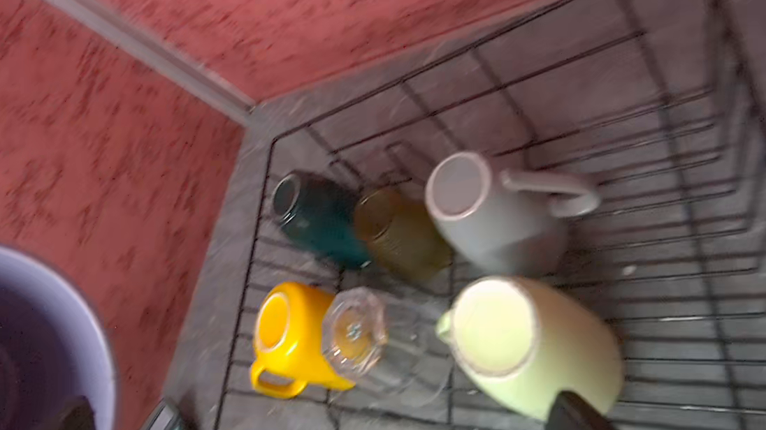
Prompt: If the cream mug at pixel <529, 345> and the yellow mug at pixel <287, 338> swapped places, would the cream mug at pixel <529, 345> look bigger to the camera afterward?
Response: no

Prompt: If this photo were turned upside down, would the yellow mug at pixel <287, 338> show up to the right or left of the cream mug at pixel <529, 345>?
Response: right

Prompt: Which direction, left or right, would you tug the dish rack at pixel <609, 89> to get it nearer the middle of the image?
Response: left

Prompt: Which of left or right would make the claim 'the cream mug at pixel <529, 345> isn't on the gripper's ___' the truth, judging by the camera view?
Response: left

